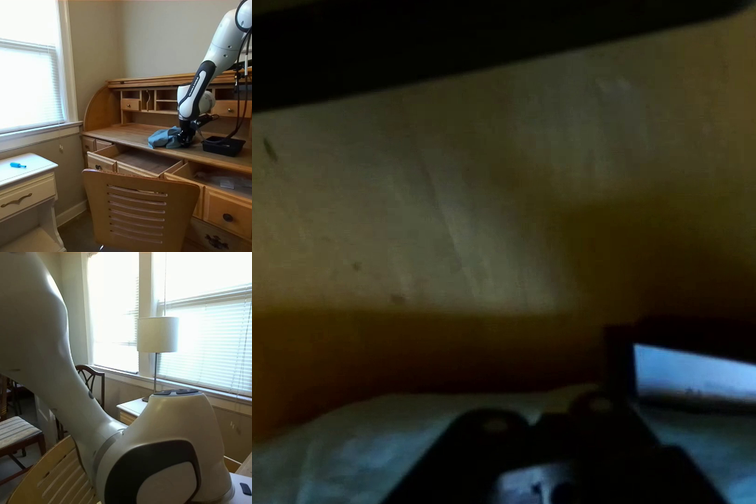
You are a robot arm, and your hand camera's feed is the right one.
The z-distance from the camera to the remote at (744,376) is 0.136 meters.
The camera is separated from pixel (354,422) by 0.202 meters.
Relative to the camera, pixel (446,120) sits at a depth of 0.178 meters.
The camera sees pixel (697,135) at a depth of 0.150 meters.
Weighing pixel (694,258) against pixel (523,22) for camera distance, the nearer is pixel (523,22).
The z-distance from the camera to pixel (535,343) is 0.197 meters.
